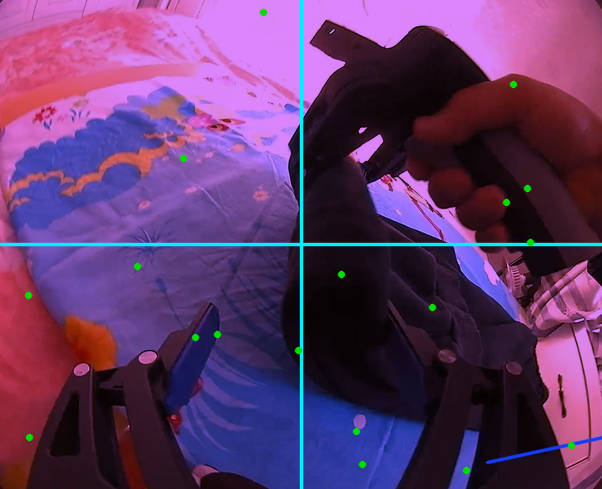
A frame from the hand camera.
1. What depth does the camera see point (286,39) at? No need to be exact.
About 763 millimetres from the camera.
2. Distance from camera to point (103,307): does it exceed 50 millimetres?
Yes
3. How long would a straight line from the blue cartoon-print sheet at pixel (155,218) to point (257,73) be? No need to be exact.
Best guess: 642 millimetres.
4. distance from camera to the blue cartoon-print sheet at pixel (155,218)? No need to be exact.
Maybe 193 millimetres.
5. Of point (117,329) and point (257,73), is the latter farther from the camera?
Yes
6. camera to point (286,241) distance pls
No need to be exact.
That's 244 millimetres.
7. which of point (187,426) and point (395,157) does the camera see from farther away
It would be point (395,157).
